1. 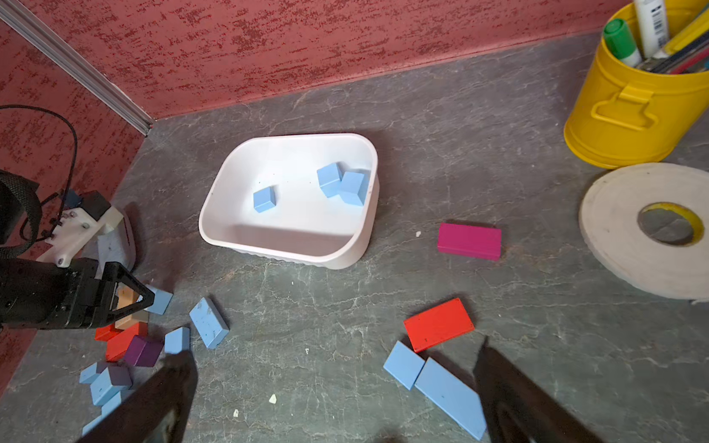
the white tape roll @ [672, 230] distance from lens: 0.29 m
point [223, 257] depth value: 0.43 m
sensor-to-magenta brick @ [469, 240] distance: 0.32 m
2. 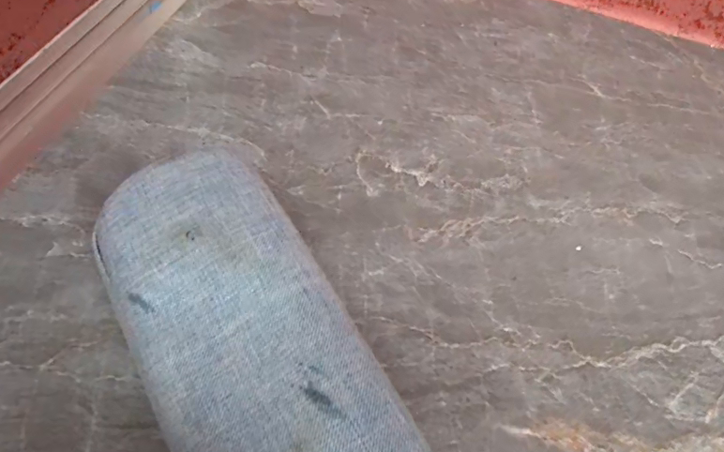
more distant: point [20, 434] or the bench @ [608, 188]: The bench @ [608, 188]
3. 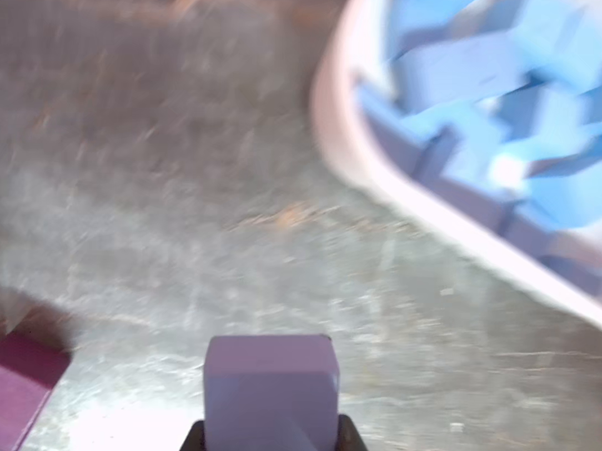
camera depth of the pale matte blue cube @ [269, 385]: 0.08 m
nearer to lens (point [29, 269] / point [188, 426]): Point [29, 269]
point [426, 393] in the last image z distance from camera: 0.23 m
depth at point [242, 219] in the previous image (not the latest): 0.22 m
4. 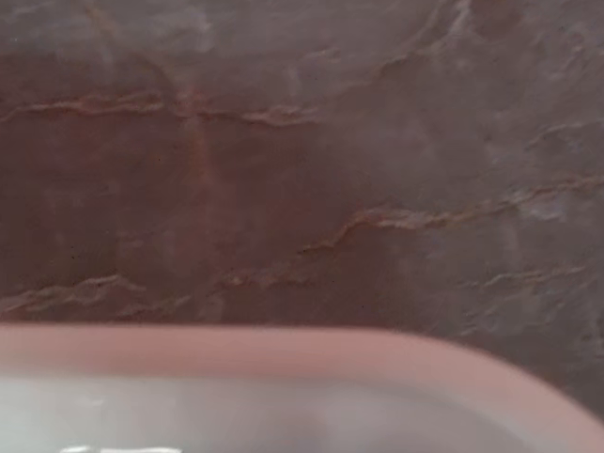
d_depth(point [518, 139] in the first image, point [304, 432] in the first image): 0.07 m
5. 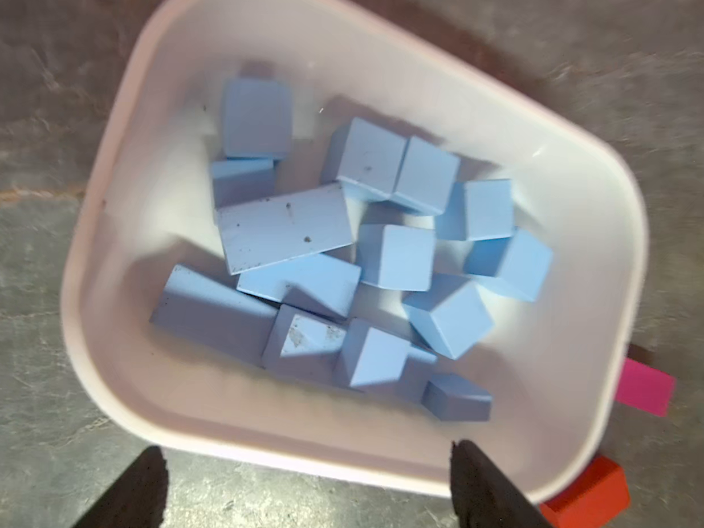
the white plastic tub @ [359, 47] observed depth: 0.16 m
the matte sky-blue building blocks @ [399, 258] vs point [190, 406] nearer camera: Point [190, 406]
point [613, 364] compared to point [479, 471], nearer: Point [479, 471]
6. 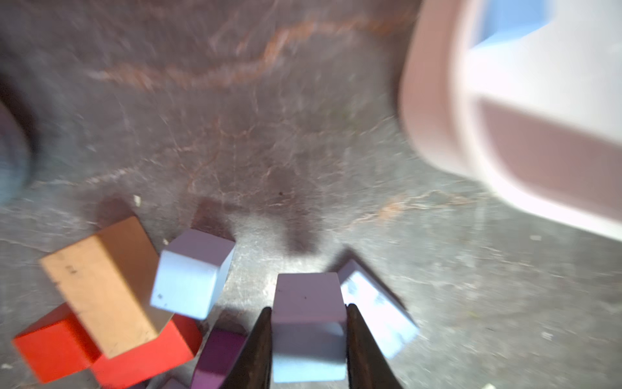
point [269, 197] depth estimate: 0.14 m
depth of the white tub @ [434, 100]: 0.08 m
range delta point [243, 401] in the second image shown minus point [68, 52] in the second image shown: -0.21 m
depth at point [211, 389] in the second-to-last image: 0.16 m
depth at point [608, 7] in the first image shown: 0.40 m
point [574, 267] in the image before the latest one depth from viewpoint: 0.23 m
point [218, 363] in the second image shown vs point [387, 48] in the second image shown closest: Point [218, 363] in the second image shown
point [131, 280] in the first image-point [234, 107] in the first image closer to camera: Point [131, 280] in the first image
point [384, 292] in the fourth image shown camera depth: 0.14 m
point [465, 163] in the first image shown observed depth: 0.38 m
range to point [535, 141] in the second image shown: 0.32 m
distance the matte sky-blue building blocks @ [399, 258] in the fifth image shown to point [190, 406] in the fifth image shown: 0.11 m
